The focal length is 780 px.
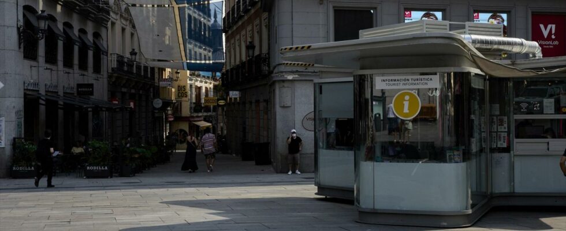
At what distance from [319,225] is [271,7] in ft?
61.6

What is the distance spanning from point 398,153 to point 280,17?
50.1 feet

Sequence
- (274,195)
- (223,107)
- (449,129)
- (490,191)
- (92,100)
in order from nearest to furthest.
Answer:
(449,129) < (490,191) < (274,195) < (92,100) < (223,107)

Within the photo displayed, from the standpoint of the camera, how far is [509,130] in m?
13.9

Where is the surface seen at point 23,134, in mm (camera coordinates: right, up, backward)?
(-8567, -619, -25672)

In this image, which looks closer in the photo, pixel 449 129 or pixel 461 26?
pixel 449 129

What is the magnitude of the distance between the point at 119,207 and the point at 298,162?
449 inches

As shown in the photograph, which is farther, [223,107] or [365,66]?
[223,107]

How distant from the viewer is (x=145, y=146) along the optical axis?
95.5ft

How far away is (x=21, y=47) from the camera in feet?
83.4

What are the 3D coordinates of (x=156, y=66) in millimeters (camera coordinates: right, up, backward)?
(-5479, 2134, -33625)

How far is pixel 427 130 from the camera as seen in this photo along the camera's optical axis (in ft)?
37.8

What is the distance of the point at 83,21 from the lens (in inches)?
1321

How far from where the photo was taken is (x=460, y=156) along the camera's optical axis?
453 inches

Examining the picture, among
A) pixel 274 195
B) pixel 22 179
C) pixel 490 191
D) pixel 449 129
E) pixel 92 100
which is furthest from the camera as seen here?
pixel 92 100

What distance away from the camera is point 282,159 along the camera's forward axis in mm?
26734

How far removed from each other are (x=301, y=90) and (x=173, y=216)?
45.7 feet

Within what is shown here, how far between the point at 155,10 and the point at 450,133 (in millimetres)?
21657

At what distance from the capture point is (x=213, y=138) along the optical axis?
2814 centimetres

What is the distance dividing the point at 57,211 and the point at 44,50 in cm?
1497

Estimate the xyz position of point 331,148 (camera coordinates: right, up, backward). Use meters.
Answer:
(0.99, -0.66, -15.73)

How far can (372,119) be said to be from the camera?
11.8 m
